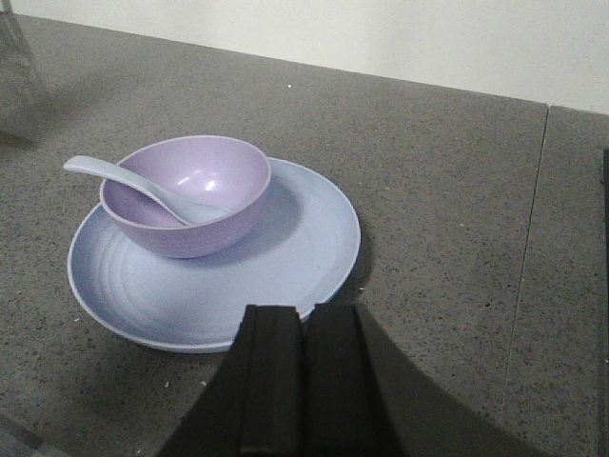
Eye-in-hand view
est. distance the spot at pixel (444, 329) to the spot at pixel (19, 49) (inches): 31.4
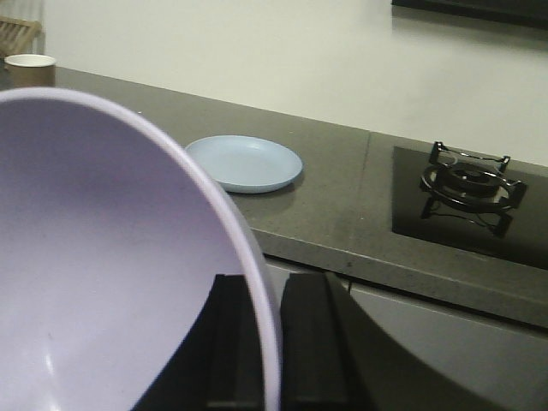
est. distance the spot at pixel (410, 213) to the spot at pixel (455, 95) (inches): 18.0
